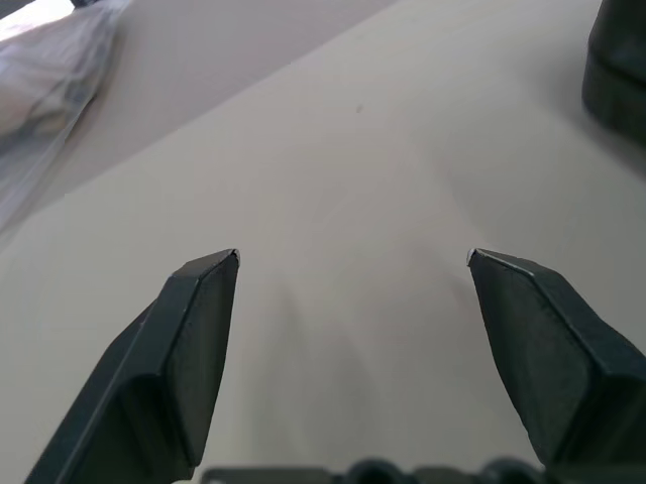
1. how far away is the point at (333, 48) from the camera in this shot
Roughly is fine. Answer in a sentence.
It's 25 centimeters away.
2. distance from camera to the point at (559, 350)? Roughly is fine. Answer in a sentence.
The camera is 7 centimeters from the point at (559, 350).
3. Is the point at (67, 76) in excess of 60 centimeters from the lens? (Y/N)
N
4. what is distance of the point at (306, 361) to the camera
Roughly is fine. Answer in a sentence.
It's roughly 13 centimeters from the lens.
5. For this image, determine the depth of the point at (347, 349). Roughly is fine. Tell me briefly.
Close to 13 centimeters.
6. Any idea how far the point at (586, 65) is from the point at (67, 76)? Roughly is fine. Answer in a sentence.
I get 35 centimeters.
7. In three-dimensional space, how far apart are the point at (333, 48) and the point at (559, 350)? Roughly is fine. Tell me briefly.
About 24 centimeters, straight-line.
8. depth of the point at (586, 65)
Roughly is fine. Tell me briefly.
15 centimeters from the camera.
